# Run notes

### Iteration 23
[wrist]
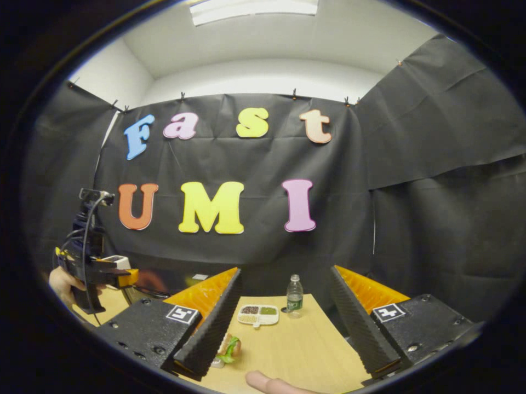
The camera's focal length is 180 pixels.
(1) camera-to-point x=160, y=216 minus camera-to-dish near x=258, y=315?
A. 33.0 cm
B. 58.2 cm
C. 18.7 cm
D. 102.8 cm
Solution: A. 33.0 cm
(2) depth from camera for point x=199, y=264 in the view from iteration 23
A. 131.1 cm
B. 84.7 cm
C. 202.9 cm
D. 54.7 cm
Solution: B. 84.7 cm
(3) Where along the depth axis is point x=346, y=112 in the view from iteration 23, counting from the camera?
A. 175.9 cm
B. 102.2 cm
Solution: B. 102.2 cm

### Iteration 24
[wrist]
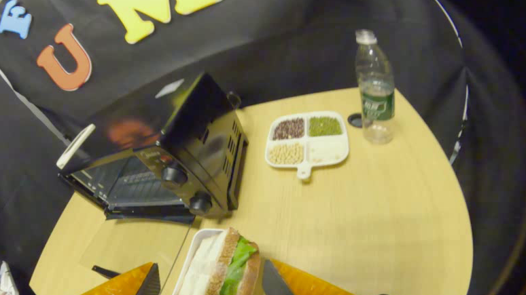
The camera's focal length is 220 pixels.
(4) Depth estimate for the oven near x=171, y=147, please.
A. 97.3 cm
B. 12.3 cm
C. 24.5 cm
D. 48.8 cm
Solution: C. 24.5 cm
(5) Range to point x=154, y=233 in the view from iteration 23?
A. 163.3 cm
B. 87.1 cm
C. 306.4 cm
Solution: B. 87.1 cm

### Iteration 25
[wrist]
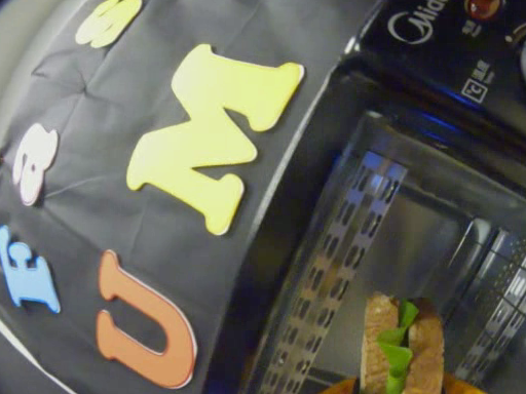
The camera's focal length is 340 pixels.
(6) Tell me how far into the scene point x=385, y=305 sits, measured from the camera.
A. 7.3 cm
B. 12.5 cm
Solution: B. 12.5 cm
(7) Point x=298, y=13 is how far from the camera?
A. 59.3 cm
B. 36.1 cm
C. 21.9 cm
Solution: A. 59.3 cm

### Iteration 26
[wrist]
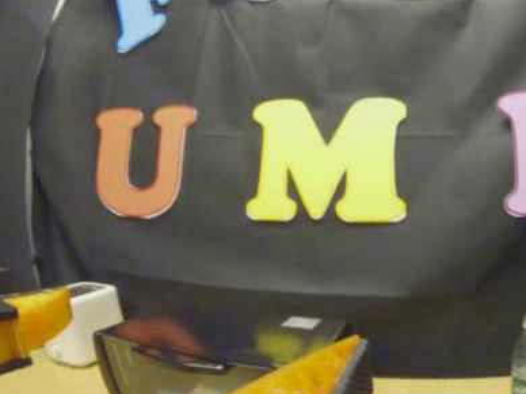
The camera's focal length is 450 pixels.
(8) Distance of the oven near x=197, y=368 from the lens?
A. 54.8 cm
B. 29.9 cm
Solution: A. 54.8 cm
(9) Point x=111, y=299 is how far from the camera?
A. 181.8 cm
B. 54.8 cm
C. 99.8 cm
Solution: C. 99.8 cm
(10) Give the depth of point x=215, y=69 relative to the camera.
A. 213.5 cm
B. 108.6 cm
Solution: B. 108.6 cm
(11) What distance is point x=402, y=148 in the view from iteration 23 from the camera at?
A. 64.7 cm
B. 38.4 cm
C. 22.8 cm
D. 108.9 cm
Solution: A. 64.7 cm
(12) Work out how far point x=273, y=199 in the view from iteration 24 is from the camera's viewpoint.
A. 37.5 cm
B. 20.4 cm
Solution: A. 37.5 cm
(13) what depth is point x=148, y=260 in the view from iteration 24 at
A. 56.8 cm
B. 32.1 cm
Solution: B. 32.1 cm
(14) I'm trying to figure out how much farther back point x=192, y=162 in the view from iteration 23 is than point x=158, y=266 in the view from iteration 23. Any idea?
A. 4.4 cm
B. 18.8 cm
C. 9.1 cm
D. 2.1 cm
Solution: B. 18.8 cm
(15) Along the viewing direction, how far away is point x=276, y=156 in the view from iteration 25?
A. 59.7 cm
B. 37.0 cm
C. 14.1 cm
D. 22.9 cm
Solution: A. 59.7 cm
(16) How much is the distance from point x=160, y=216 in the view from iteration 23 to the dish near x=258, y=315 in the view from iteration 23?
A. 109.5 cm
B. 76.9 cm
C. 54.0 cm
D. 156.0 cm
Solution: B. 76.9 cm
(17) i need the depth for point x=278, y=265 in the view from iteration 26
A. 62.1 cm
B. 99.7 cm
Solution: B. 99.7 cm
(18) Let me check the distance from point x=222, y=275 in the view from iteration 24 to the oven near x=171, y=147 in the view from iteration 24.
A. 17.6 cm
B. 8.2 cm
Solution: A. 17.6 cm
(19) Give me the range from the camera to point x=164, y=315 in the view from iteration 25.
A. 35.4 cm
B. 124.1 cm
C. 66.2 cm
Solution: C. 66.2 cm
